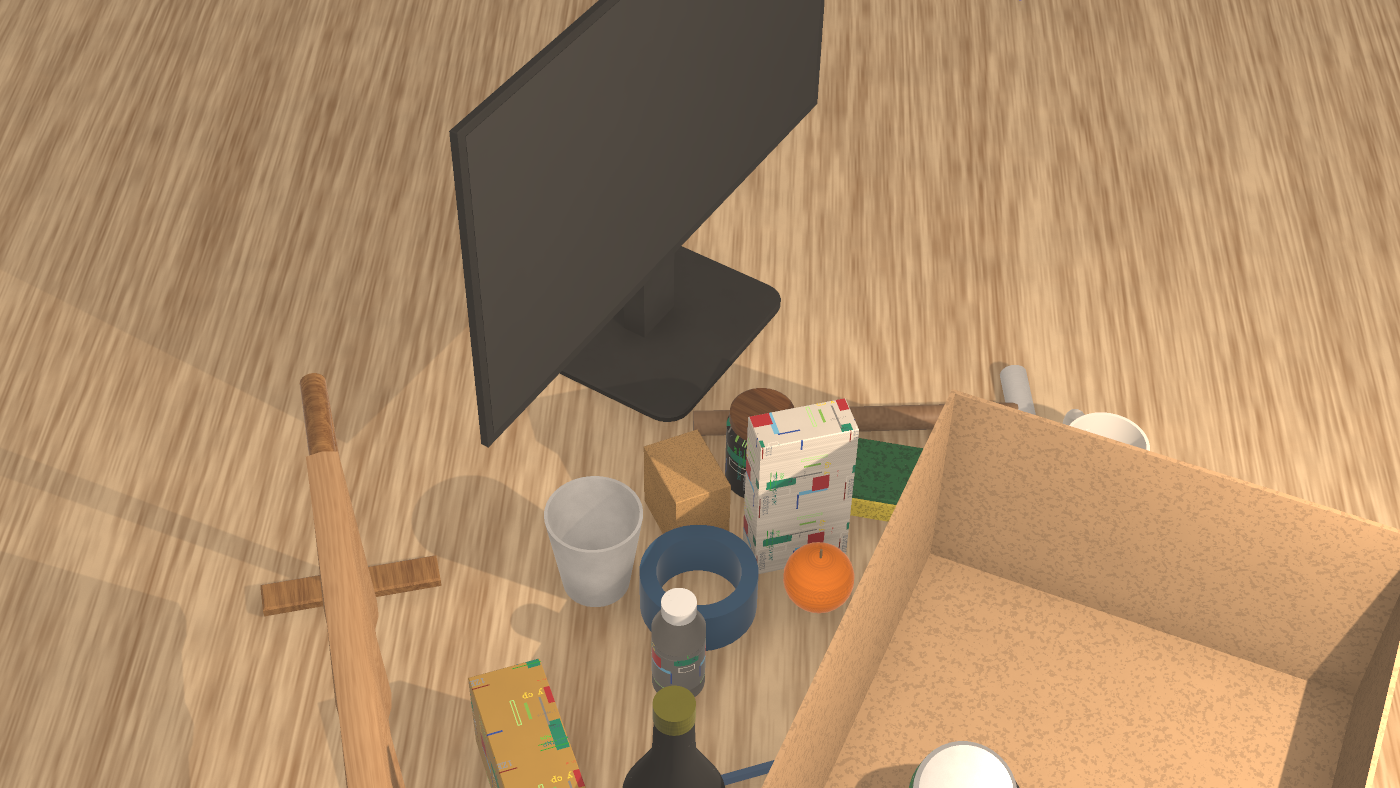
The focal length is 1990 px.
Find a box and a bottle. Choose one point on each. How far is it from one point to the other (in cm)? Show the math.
Box: at (685, 484), depth ≈ 179.5 cm
Bottle: at (678, 643), depth ≈ 166.9 cm
Gap across the image ≈ 12.8 cm
Depth gap = 179.5 - 166.9 = 12.6 cm
Straight-line distance = sqrt(gap across the image^2 + depth gap^2) = sqrt(12.8^2 + 12.6^2) = 18.0 cm
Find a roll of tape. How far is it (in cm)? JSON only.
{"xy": [708, 557], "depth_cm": 181.2}
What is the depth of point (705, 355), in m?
2.002
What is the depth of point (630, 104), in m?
1.757
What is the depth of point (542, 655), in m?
1.760
